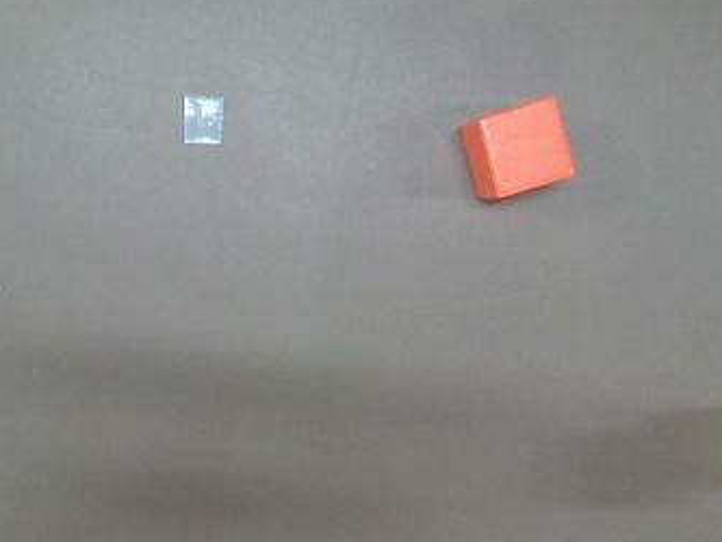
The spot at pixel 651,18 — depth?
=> 22.3 inches
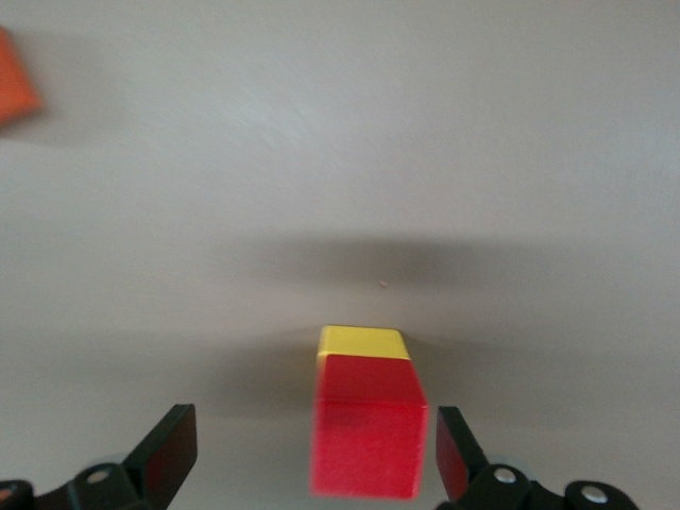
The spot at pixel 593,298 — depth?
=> 10.6 inches
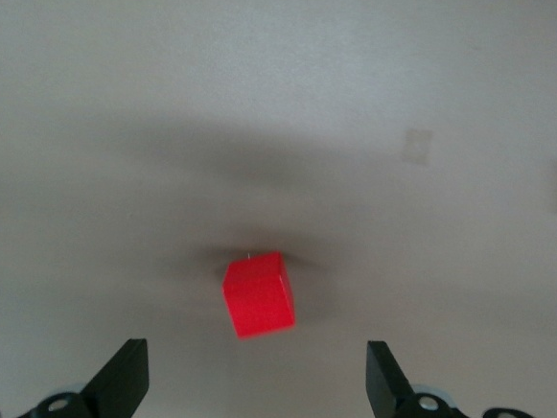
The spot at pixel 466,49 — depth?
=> 11.5 inches
